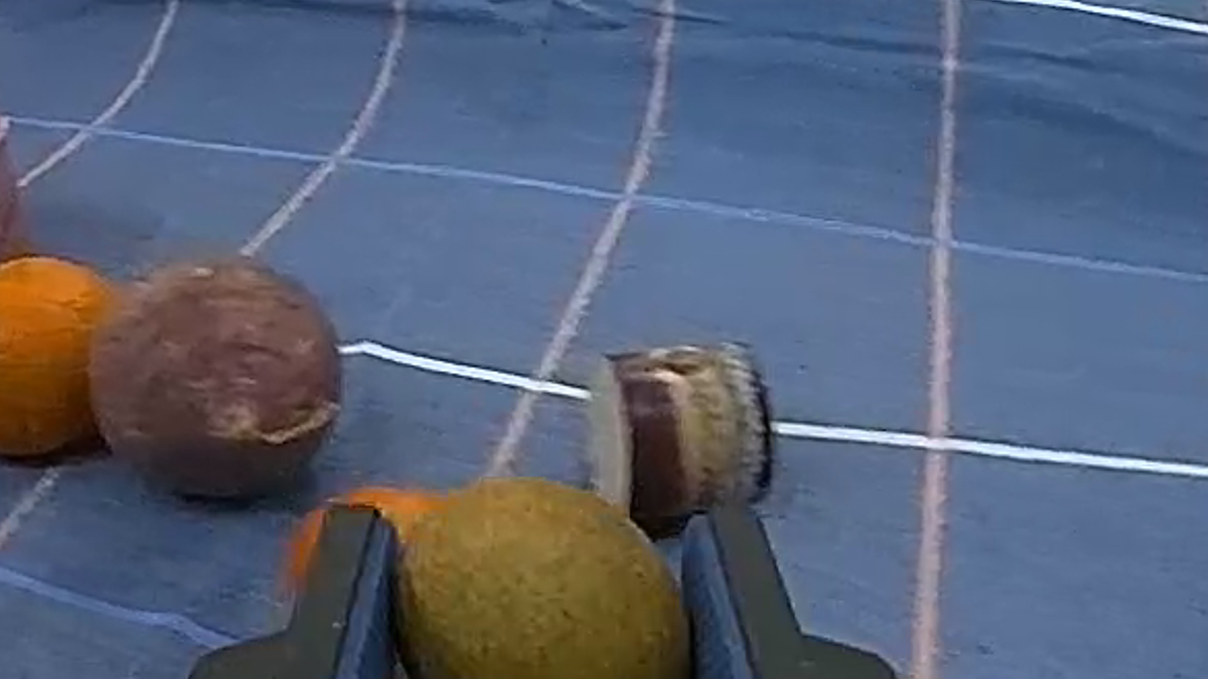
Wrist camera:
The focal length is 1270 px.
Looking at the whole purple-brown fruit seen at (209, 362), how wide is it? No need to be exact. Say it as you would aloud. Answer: Forty-eight millimetres.
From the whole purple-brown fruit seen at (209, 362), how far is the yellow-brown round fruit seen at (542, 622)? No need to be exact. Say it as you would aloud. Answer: One hundred thirty-five millimetres.
